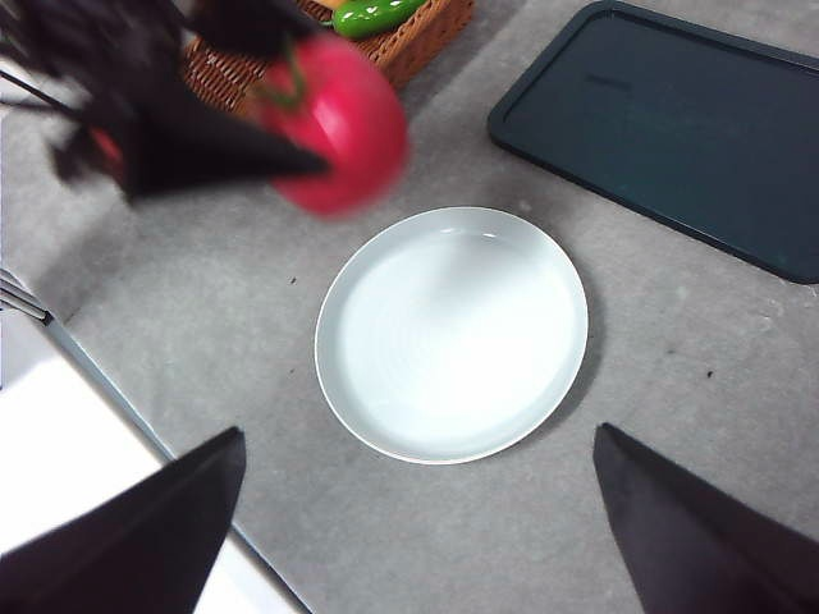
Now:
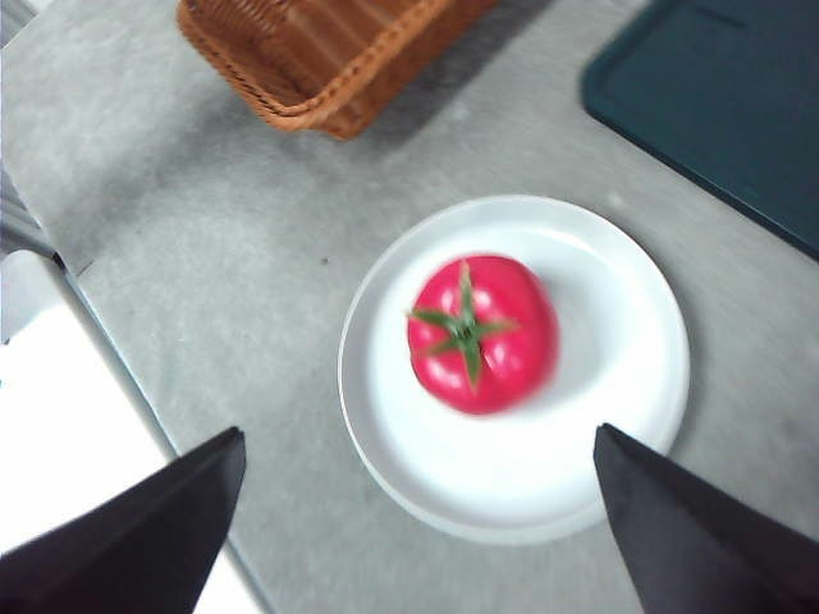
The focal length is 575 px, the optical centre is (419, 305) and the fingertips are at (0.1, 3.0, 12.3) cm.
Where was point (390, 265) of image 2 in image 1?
[350, 273]
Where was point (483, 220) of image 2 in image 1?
[422, 230]
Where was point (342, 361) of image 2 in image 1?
[317, 352]
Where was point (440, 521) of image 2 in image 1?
[414, 466]
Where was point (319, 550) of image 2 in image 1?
[310, 511]
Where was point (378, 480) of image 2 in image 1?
[358, 440]
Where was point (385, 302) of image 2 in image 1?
[349, 304]
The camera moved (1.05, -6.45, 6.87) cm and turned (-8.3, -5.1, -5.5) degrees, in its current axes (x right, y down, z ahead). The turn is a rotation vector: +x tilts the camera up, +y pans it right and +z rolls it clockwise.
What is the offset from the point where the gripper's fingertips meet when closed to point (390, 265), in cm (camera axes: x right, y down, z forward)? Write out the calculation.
In image 1: (350, 273)
Lens distortion: small
Without the rotation = (350, 273) rotated by (8.3, 5.1, 5.5) degrees = (408, 185)
Disparity in y = 185 - 265 = -80 px
Pixels from centre = 185 - 305 = -120 px
Depth = (focal length × move down - pixels from centre × move ahead) / disparity = (575 × (-6.45) - (-120) × 6.87) / (-80) = (-3708.75 - (-824.4)) / (-80) = -2884.35 / (-80) = 36.1 cm
Right of the camera = (x - centre x) × depth / focal length = (390 - 419) × 36.1 / 575 = -1.8 cm
Down from the camera = (y - centre y) × depth / focal length = (265 - 305) × 36.1 / 575 = -2.5 cm
From the fingertips = (right, down, depth) - fingertips = (-1.8, -2.5, 36.1) - (0.1, 3.0, 12.3) = (-1.9, -5.5, 23.8) cm
If I closed now, would that point be between the fingertips? no
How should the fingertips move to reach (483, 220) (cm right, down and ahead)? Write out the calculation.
In image 1: (422, 230)
Lens distortion: small
Without the rotation = (422, 230) rotated by (8.3, 5.1, 5.5) degrees = (486, 146)
Disparity in y = 146 - 220 = -74 px
Pixels from centre = 146 - 305 = -159 px
Depth = (focal length × move down - pixels from centre × move ahead) / disparity = (575 × (-6.45) - (-159) × 6.87) / (-74) = (-3708.75 - (-1092.33)) / (-74) = -2616.42 / (-74) = 35.4 cm
Right of the camera = (x - centre x) × depth / focal length = (483 - 419) × 35.4 / 575 = 3.9 cm
Down from the camera = (y - centre y) × depth / focal length = (220 - 305) × 35.4 / 575 = -5.2 cm
From the fingertips = (right, down, depth) - fingertips = (3.9, -5.2, 35.4) - (0.1, 3.0, 12.3) = (3.8, -8.2, 23.1) cm
If I closed now, would that point be between the fingertips? no
